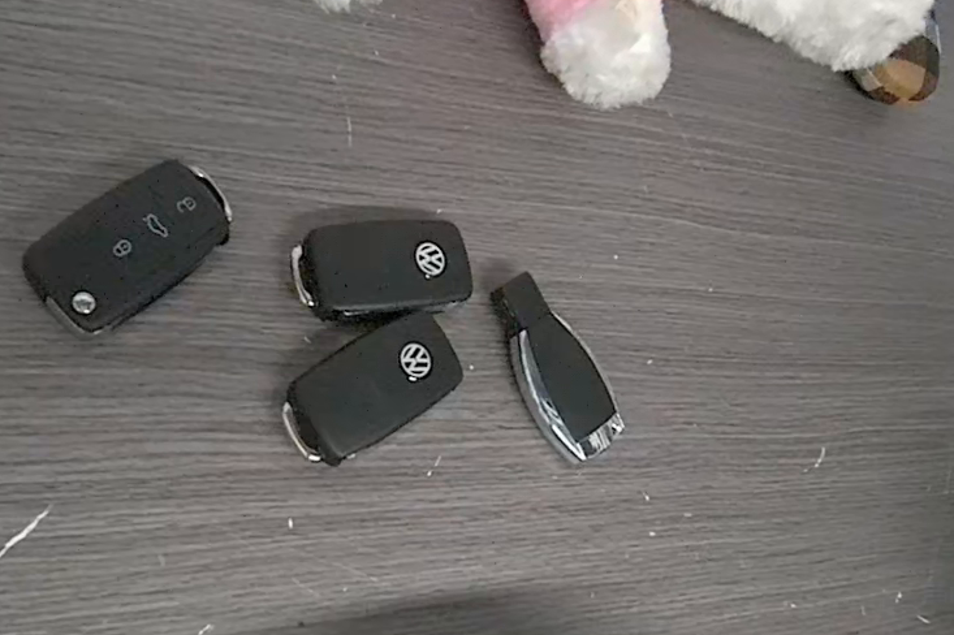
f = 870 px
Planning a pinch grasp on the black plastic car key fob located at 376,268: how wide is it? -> 3.5 centimetres
